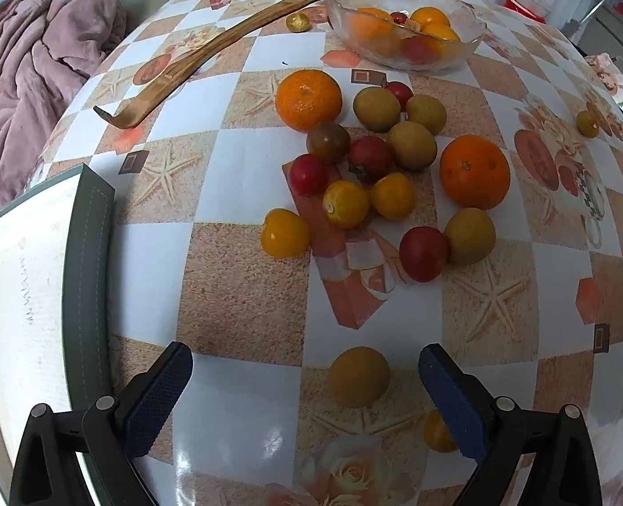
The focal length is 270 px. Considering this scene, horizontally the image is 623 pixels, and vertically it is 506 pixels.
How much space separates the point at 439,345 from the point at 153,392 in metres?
0.11

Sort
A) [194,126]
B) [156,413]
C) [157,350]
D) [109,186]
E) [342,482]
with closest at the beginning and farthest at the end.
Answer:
[156,413] < [342,482] < [157,350] < [109,186] < [194,126]

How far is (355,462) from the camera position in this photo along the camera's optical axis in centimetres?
9.8

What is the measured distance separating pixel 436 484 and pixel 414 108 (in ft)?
0.65

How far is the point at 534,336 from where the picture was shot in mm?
106

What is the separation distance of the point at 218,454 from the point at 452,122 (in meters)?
0.23

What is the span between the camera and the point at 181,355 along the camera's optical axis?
3.82 inches

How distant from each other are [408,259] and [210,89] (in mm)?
184

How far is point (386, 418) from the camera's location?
0.10m

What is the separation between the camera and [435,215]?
0.13 meters

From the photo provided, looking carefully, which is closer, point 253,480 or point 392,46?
point 253,480

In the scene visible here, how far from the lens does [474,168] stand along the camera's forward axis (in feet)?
0.35

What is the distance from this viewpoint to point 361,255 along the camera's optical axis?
127mm

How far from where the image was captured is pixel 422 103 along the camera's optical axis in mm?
129

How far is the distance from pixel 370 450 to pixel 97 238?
18.3 centimetres

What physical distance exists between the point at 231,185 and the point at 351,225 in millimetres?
70

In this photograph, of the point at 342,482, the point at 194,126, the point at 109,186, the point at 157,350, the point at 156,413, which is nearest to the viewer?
the point at 156,413

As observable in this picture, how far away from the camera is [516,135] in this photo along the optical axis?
0.15 m

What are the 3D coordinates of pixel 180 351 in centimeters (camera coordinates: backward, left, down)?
(-9.6, 5.2, 3.9)

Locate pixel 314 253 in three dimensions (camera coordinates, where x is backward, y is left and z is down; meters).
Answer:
(-0.129, -0.001, 0.000)

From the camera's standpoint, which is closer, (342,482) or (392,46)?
(342,482)

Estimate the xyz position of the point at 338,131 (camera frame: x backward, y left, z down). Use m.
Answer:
(-0.128, -0.013, -0.061)
